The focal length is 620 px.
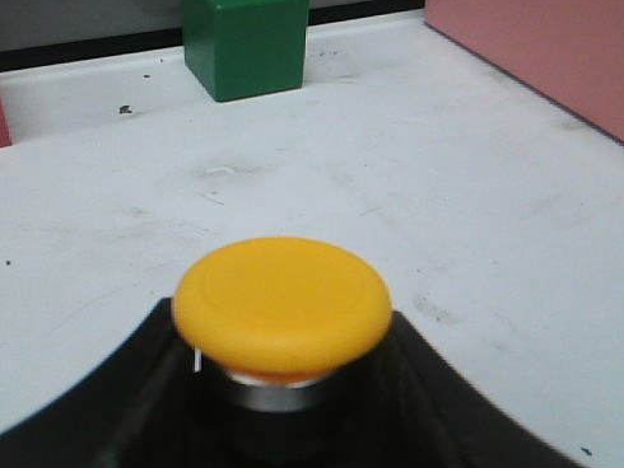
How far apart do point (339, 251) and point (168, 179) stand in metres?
0.15

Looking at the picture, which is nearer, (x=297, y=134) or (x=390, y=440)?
(x=390, y=440)

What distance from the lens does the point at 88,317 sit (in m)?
0.20

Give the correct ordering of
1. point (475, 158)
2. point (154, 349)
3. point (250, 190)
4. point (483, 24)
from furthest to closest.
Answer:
1. point (483, 24)
2. point (475, 158)
3. point (250, 190)
4. point (154, 349)

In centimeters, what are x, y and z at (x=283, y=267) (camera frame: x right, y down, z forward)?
(-0.5, 0.6, 11.4)

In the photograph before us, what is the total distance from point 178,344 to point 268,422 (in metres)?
0.02

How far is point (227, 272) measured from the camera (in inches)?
4.38

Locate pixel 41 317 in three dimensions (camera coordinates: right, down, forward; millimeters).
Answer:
(-85, 26, 195)

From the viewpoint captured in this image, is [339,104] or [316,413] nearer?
[316,413]

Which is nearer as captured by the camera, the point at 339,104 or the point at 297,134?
the point at 297,134

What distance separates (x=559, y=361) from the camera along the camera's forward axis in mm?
202

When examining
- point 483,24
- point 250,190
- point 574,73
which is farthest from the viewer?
point 483,24

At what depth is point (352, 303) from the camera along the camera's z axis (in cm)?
10.6

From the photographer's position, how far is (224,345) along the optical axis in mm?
97

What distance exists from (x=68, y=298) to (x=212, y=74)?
0.14 metres

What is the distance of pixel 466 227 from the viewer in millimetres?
249

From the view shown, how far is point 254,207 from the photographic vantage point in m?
0.25

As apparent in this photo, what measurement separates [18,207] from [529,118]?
24.1 centimetres

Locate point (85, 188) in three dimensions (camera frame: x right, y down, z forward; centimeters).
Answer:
(-9.0, -1.8, 24.6)

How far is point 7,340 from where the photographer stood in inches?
7.38

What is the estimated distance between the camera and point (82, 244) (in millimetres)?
222

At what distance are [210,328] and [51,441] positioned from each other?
3.3 centimetres

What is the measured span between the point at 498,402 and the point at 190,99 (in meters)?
0.20
